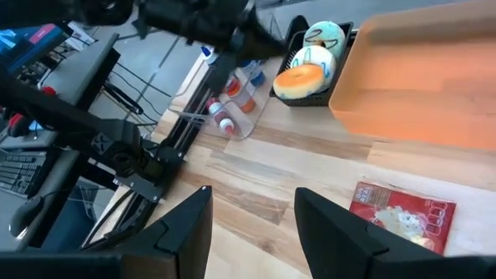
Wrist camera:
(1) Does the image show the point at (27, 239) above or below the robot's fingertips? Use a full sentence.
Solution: In the image, the point at (27, 239) is below the robot's fingertips.
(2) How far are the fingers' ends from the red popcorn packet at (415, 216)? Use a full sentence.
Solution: From the end effector fingertips to the red popcorn packet at (415, 216) it is 0.292 m.
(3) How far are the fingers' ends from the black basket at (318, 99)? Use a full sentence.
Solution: From the end effector fingertips to the black basket at (318, 99) it is 0.392 m.
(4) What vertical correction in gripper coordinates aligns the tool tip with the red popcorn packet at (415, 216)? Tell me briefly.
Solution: Move 0.124 m down.
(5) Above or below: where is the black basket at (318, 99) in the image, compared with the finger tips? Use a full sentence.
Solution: In the image, the black basket at (318, 99) is above the finger tips.
